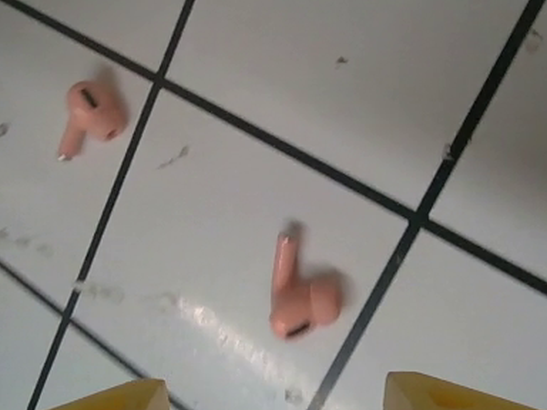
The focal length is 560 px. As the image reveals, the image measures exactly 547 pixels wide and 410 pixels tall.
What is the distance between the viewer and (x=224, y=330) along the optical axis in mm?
191

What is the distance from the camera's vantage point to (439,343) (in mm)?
163

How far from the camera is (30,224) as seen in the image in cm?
22.4

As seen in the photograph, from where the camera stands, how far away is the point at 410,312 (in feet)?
0.544

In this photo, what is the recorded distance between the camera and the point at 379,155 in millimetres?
166

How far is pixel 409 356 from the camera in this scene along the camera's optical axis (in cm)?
16.7

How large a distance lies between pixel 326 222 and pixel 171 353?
7.6 cm

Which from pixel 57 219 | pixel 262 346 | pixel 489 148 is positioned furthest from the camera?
pixel 57 219

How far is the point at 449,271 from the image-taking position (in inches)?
6.32

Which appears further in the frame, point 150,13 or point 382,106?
point 150,13

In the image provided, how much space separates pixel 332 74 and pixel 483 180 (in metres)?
0.053

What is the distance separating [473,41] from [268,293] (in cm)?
9.7

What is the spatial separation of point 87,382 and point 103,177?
0.081m

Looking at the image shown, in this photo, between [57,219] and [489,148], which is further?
[57,219]

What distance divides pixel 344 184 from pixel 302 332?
4.6 centimetres

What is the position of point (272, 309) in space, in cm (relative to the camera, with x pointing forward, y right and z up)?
(17.3, 0.0, -3.2)

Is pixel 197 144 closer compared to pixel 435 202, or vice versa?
pixel 435 202

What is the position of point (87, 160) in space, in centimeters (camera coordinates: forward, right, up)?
(21.0, -7.0, 1.7)

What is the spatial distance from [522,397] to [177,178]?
0.411ft

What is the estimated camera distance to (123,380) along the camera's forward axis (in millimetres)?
211

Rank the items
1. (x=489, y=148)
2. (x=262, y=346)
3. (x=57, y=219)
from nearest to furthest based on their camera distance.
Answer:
1. (x=489, y=148)
2. (x=262, y=346)
3. (x=57, y=219)

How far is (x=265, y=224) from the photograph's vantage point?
0.182 m

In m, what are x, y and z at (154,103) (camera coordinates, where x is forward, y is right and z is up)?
(0.196, -0.042, 0.036)
